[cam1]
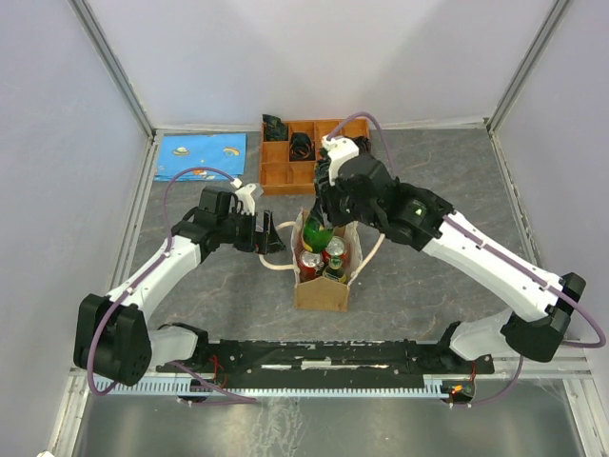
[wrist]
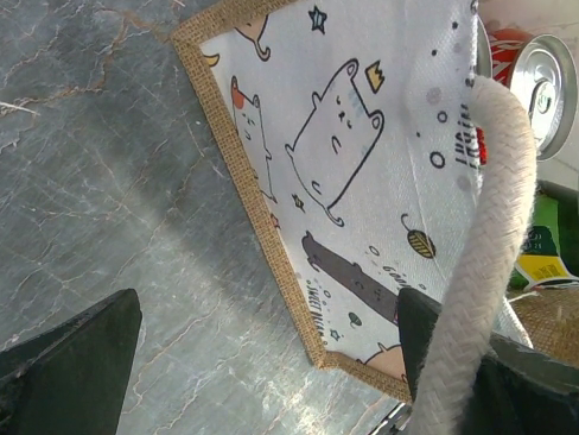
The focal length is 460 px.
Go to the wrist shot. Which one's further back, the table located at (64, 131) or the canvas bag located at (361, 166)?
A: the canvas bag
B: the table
B
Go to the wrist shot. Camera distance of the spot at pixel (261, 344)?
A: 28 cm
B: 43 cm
A
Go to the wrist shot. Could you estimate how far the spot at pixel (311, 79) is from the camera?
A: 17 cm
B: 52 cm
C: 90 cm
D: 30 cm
A
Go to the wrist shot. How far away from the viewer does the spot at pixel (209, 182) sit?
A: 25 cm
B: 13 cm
A
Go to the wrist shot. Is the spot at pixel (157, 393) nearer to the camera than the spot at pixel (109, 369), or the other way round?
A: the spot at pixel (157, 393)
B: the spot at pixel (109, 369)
B
